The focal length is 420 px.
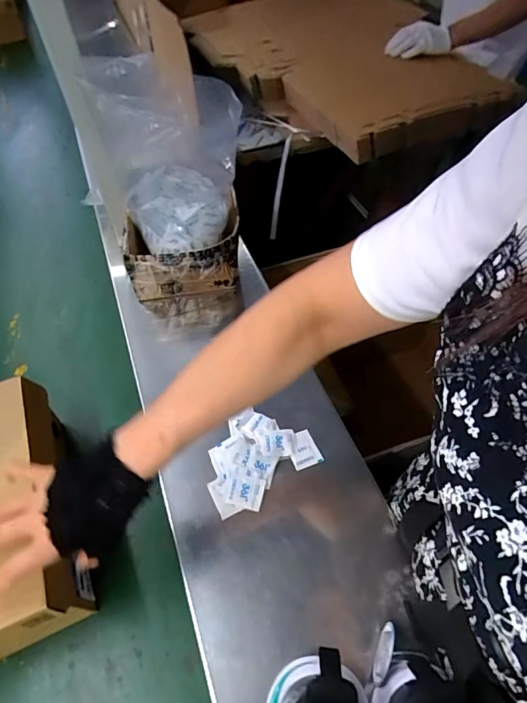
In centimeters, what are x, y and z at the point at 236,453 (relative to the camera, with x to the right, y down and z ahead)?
(-3.2, 12.1, 50.1)

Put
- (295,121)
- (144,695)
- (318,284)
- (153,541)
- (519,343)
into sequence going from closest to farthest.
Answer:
(519,343) < (318,284) < (144,695) < (153,541) < (295,121)

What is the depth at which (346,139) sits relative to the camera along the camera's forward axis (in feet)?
2.903

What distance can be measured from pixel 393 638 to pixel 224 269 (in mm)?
491

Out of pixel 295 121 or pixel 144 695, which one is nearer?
pixel 144 695

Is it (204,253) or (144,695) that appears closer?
(144,695)

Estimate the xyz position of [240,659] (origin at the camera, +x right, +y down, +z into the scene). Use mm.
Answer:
(-22, 295, 401)

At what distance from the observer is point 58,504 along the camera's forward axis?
13.17 inches

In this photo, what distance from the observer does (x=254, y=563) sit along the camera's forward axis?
1.461 ft

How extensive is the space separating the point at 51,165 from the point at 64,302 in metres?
0.454

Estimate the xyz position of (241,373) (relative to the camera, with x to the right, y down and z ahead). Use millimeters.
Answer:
(-18, 17, 328)

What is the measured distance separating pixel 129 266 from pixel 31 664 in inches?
18.69

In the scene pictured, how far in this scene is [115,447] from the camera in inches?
13.36

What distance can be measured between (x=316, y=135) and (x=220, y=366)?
757 millimetres

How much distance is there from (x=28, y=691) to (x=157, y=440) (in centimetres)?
31.3

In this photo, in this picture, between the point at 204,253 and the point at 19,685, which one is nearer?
the point at 19,685

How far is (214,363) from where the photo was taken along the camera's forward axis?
0.325 metres

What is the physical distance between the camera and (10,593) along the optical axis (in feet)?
1.072

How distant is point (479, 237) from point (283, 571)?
1.239 feet

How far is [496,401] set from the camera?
20.1cm

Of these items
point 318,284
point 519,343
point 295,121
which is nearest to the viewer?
point 519,343

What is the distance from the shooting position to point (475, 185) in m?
0.216

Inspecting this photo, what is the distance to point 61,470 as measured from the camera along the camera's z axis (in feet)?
1.208
